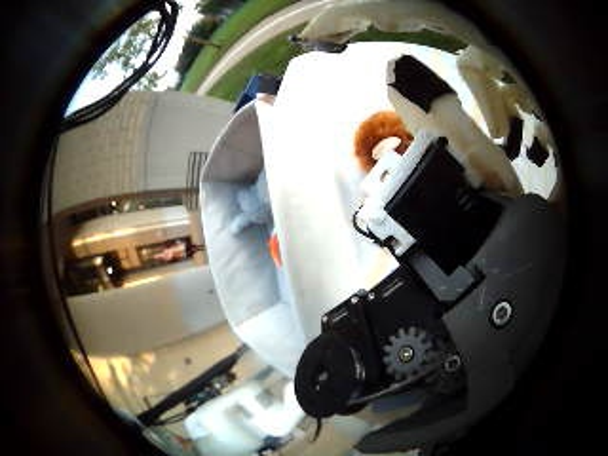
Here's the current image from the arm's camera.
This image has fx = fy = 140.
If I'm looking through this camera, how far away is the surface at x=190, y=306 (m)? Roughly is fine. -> Approx. 2.52 metres
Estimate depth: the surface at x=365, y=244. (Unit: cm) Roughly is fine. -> Approx. 22 centimetres
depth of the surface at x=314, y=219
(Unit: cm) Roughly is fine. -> Approx. 14 centimetres
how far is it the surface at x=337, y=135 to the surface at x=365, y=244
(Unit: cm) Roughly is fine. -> Approx. 19 centimetres
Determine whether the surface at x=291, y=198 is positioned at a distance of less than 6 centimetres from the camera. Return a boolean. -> False
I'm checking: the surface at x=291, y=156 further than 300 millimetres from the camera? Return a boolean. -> False
